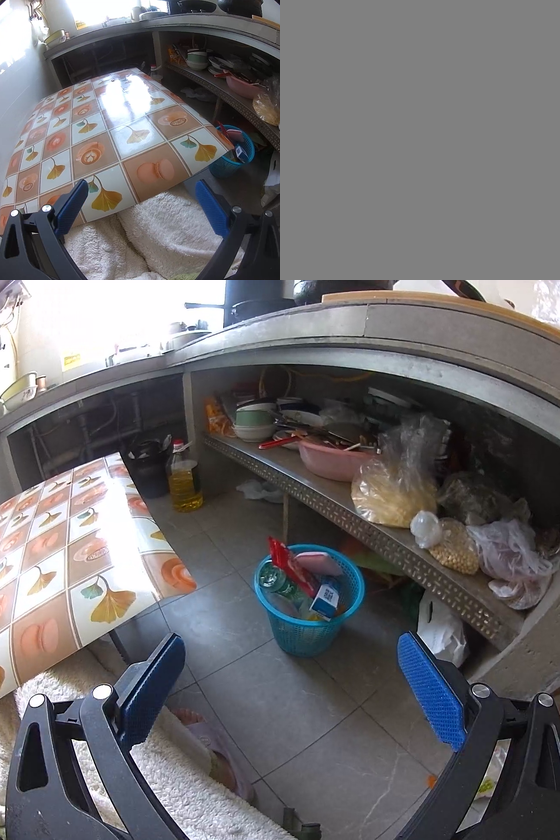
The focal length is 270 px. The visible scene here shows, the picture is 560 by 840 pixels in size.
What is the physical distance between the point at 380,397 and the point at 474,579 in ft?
1.917

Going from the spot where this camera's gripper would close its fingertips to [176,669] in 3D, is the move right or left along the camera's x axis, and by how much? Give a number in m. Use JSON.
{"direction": "left", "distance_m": 0.052}

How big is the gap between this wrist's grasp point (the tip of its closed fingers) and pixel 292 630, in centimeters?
43.5

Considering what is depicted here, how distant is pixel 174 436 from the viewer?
1.400m

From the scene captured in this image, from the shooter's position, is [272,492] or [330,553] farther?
[272,492]

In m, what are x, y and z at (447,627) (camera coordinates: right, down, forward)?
(0.356, 0.144, 0.468)

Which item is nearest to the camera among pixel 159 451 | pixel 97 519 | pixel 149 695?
pixel 149 695

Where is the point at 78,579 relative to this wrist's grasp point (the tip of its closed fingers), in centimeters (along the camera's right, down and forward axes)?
(-23.2, -1.9, 10.3)

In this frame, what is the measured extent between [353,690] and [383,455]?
561 mm

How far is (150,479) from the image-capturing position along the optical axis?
1221mm

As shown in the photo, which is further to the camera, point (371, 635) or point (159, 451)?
point (159, 451)

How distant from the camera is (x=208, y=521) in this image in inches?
44.73

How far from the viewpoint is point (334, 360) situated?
1.170 feet

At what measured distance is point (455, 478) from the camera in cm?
44.6

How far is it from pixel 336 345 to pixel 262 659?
2.344 feet

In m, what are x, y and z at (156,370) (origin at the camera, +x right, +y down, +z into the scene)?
(-0.603, -0.907, 0.921)

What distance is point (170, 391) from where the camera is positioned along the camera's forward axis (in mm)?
1230

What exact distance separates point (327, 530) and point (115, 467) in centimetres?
82.1

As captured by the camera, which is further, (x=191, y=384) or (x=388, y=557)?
(x=191, y=384)

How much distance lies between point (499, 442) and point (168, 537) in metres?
1.228

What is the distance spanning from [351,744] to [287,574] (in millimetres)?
428

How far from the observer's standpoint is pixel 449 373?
0.221 meters

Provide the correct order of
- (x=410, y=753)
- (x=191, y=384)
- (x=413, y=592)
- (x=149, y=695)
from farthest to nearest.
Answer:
1. (x=191, y=384)
2. (x=413, y=592)
3. (x=410, y=753)
4. (x=149, y=695)

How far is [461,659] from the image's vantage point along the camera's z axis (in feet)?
1.421

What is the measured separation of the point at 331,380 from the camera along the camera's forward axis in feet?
2.926

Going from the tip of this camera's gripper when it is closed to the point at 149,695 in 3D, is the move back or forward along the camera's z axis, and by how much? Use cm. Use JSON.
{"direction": "back", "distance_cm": 5.3}

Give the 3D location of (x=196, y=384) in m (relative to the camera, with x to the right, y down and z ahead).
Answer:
(-0.365, -0.744, 0.905)
